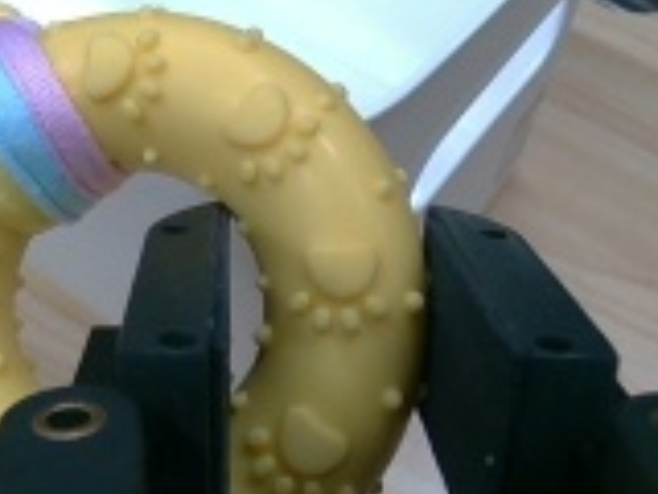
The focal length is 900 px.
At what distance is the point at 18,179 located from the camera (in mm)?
93

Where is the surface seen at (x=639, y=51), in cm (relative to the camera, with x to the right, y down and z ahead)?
(13.5, -8.6, 40.4)

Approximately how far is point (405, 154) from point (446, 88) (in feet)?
0.06

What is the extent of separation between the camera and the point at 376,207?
0.09 meters

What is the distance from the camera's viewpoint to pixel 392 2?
1.180 ft

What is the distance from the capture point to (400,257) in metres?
0.10

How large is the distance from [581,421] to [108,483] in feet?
0.13

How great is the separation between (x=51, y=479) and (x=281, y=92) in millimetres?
47

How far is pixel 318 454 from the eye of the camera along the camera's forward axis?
0.304ft

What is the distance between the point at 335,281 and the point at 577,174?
11.37 inches

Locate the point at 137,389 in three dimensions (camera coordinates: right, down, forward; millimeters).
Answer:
(-16, 12, 74)

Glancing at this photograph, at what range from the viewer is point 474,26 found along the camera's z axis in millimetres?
188

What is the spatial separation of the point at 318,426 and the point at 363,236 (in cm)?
2.0

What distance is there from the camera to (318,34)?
387mm

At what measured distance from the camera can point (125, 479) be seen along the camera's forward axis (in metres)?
0.06

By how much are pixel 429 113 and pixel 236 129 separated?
11.0 cm

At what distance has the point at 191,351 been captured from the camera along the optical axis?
0.07m

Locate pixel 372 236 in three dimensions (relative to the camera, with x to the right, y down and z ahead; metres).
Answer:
(0.004, -0.001, 0.093)
